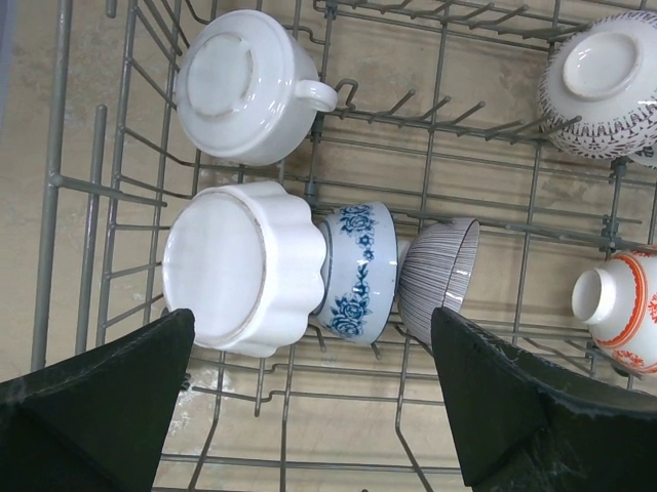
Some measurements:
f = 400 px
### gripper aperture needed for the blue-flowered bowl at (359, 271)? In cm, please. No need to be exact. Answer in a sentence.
That'd be about 5 cm.

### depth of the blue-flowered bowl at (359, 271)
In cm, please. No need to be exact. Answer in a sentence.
It's 27 cm away.

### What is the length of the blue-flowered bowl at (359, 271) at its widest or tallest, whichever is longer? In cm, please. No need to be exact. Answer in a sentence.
It comes to about 10 cm.

